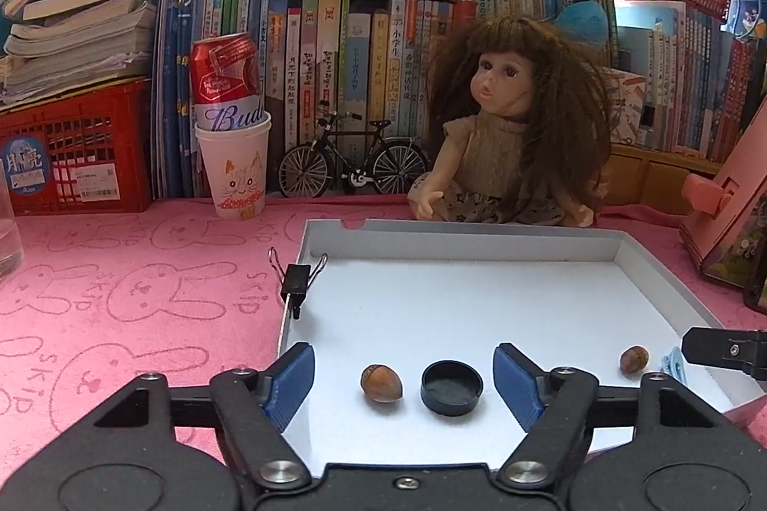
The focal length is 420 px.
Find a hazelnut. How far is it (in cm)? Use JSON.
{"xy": [382, 382], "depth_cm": 21.0}
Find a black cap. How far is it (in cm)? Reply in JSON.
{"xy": [452, 388], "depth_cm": 22.1}
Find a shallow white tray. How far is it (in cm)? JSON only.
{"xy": [466, 238], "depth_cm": 35.4}
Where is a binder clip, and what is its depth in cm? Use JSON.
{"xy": [296, 282], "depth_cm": 25.0}
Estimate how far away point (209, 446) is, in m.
0.173
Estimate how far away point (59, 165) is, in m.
0.358
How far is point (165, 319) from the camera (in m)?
0.255
